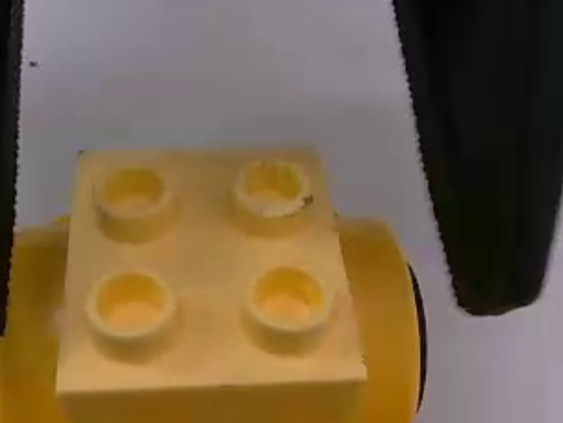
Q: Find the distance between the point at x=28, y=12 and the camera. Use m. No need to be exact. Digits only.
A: 0.19
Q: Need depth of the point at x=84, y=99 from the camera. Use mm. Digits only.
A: 169
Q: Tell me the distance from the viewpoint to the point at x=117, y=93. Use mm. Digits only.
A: 172
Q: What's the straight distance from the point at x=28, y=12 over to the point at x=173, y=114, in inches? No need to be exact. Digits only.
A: 2
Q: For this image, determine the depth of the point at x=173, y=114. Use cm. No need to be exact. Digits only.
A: 17
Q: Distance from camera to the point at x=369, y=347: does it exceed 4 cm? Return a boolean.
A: True
